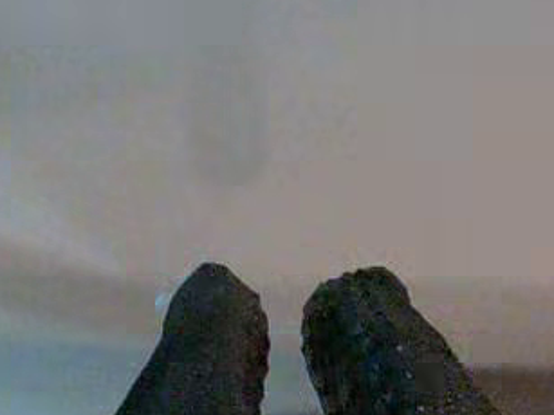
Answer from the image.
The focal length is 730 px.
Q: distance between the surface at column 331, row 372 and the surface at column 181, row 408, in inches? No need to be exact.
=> My estimate is 1 inch.
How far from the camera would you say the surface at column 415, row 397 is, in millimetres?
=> The camera is 70 millimetres from the surface at column 415, row 397.
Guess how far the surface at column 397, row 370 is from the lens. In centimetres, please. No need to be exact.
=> I'd say 7 centimetres.
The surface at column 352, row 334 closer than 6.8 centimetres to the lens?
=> nope
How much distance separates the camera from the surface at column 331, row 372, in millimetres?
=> Roughly 90 millimetres from the viewpoint.
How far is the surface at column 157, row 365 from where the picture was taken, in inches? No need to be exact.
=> 3 inches.
